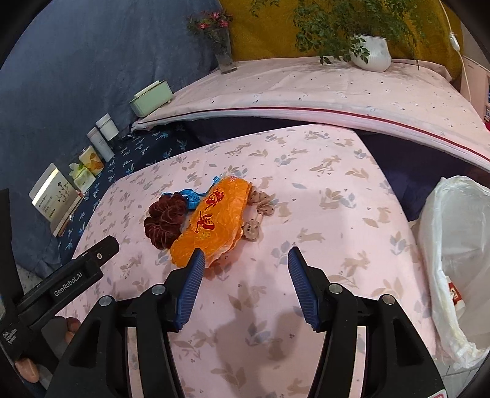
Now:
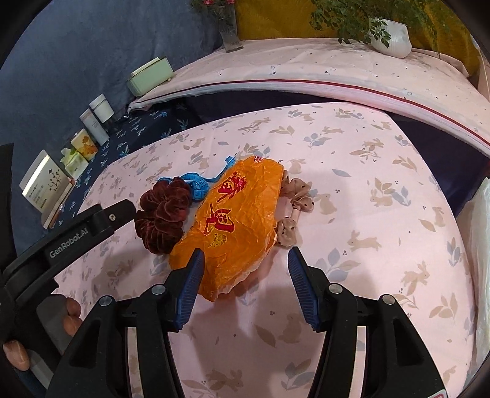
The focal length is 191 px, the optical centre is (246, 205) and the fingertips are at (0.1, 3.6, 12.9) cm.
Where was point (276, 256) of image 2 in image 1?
[244, 246]
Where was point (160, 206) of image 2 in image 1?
[164, 213]
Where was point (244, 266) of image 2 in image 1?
[218, 250]
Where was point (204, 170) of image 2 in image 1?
[197, 186]
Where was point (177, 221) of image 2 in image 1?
[176, 223]
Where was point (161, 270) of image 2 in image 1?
[163, 260]
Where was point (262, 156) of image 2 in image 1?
[238, 175]
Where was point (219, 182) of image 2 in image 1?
[207, 195]
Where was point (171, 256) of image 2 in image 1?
[171, 250]
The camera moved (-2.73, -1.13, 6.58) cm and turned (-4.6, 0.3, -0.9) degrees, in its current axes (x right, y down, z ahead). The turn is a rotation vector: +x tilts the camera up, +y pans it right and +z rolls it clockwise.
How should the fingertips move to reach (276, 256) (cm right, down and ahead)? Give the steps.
Same point in image 1: (244, 246)
Lens distortion: small
With the camera's turn undone = (244, 246) rotated by (4.6, -0.3, 0.9) degrees = (243, 230)
Parallax in x = 243 - 276 = -33 px
Pixels from centre = 243 - 246 = -3 px
Depth = (focal length * move right - pixels from centre * move ahead) / parallax = (191 * (-2.73) - (-3) * 6.58) / (-33) = (-521.43 - (-19.74)) / (-33) = -501.69 / (-33) = 15.2 cm
Right of the camera ~ 2.5 cm
Down from the camera ~ 4.2 cm
From the fingertips = (right, down, depth) - fingertips = (2.5, 4.2, 15.2) - (0.1, 3.6, 12.9) = (2.4, 0.6, 2.3) cm
Between the fingers? no
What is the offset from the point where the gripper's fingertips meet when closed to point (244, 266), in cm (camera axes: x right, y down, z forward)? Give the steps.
Same point in image 1: (218, 250)
Lens distortion: small
With the camera's turn undone = (218, 250) rotated by (4.6, -0.3, 0.9) degrees = (217, 234)
Parallax in y = 234 - 266 = -32 px
Pixels from centre = 234 - 205 = 29 px
Depth = (focal length * move down - pixels from centre * move ahead) / parallax = (191 * (-1.13) - 29 * 6.58) / (-32) = (-215.83 - 190.82) / (-32) = -406.65 / (-32) = 12.7 cm
Right of the camera = (x - centre x) * depth / focal length = (244 - 246) * 12.7 / 191 = -0.1 cm
Down from the camera = (y - centre y) * depth / focal length = (266 - 205) * 12.7 / 191 = 4.1 cm
From the fingertips = (right, down, depth) - fingertips = (-0.1, 4.1, 12.7) - (0.1, 3.6, 12.9) = (-0.2, 0.5, -0.2) cm
Between the fingers? yes
